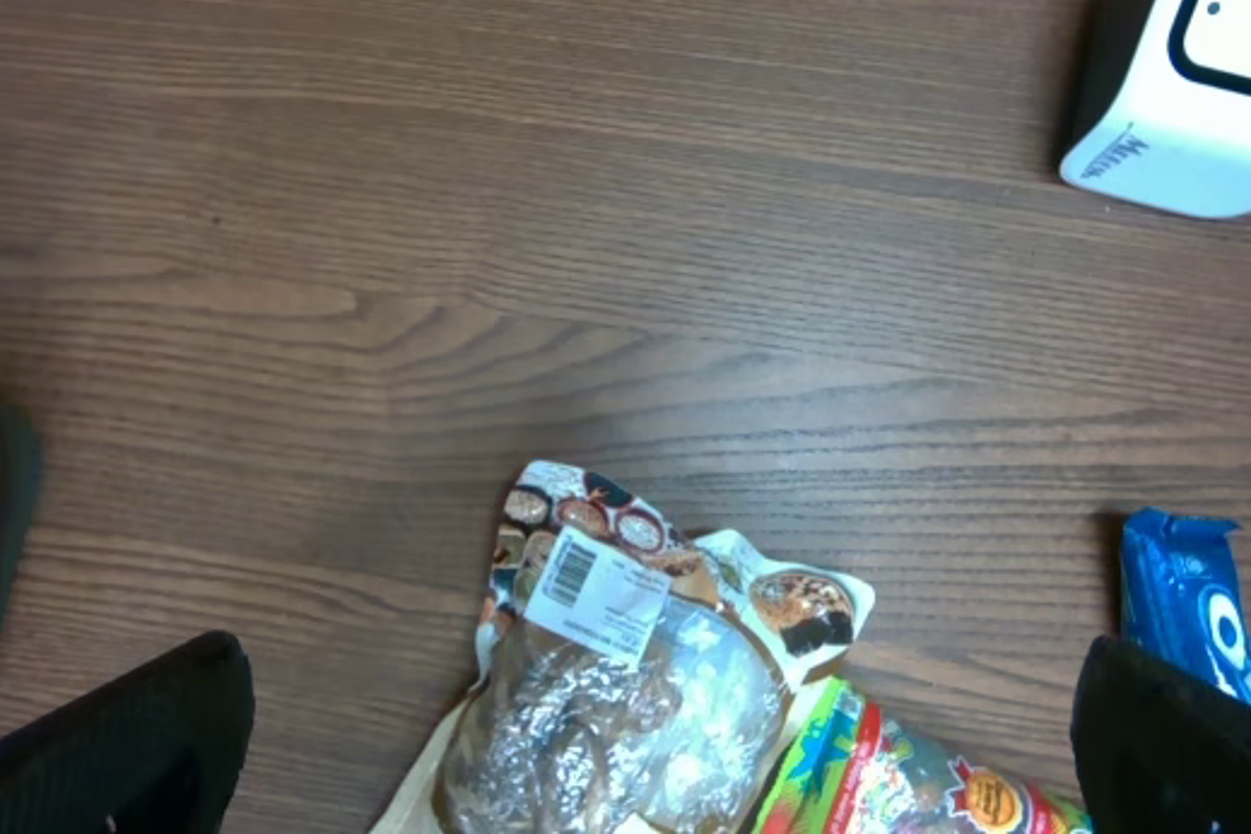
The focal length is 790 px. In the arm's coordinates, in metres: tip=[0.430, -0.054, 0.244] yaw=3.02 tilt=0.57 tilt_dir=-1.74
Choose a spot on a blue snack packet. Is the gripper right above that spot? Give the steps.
Blue snack packet: pixel (1182, 603)
Spot straight below the gripper: (631, 548)
Error right in the image: about 0.223 m
Error up in the image: about -0.021 m
Image right, in the arm's axes = (cos(yaw), sin(yaw)) = (cos(3.02), sin(3.02)) = (-0.993, 0.121)
Image up, in the arm's axes = (-sin(yaw), cos(yaw)) = (-0.121, -0.993)
Move = error right * image right + error up * image up = 0.223 * (-0.993, 0.121) + (-0.021) * (-0.121, -0.993) = (-0.219, 0.048) m
Target = tip + move = (0.430, -0.054) + (-0.219, 0.048) = (0.211, -0.006) m
Distance to move = sqrt((-0.219)^2 + 0.048^2) = 0.224 m
Lined up (within 0.02 m)? 0.224 >= 0.02, so no
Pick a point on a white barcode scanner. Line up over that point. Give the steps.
White barcode scanner: pixel (1235, 59)
Spot straight below the gripper: (631, 548)
Error right in the image: about 0.229 m
Error up in the image: about 0.189 m
Image right, in the arm's axes = (cos(yaw), sin(yaw)) = (cos(3.02), sin(3.02)) = (-0.993, 0.121)
Image up, in the arm's axes = (-sin(yaw), cos(yaw)) = (-0.121, -0.993)
Move = error right * image right + error up * image up = 0.229 * (-0.993, 0.121) + 0.189 * (-0.121, -0.993) = (-0.250, -0.160) m
Target = tip + move = (0.430, -0.054) + (-0.250, -0.160) = (0.180, -0.214) m
Distance to move = sqrt((-0.250)^2 + (-0.160)^2) = 0.297 m
Lined up already (within 0.02 m)? 0.297 >= 0.02, so no
